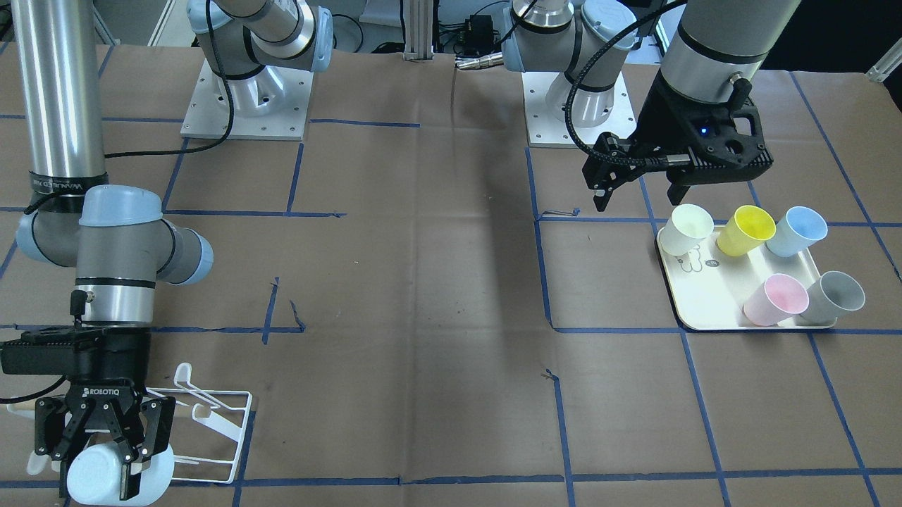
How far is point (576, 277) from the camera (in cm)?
91.9
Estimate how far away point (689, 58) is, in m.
0.401
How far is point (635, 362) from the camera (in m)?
0.842
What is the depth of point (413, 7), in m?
1.075
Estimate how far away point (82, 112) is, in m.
0.593
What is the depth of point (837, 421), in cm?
81.0
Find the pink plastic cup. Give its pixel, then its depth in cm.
(781, 297), 87.5 cm
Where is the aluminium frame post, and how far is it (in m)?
(418, 15), 1.090 m
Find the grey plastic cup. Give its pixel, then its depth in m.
(833, 293), 0.879 m
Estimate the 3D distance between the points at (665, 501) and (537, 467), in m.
0.197
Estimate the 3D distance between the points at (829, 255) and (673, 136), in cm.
76.0
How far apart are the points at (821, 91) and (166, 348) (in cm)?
155.2
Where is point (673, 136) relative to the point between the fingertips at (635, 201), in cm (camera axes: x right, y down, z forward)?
-1.3, -4.6, -12.9
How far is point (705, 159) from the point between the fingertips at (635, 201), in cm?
18.0
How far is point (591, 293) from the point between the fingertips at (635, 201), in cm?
35.2
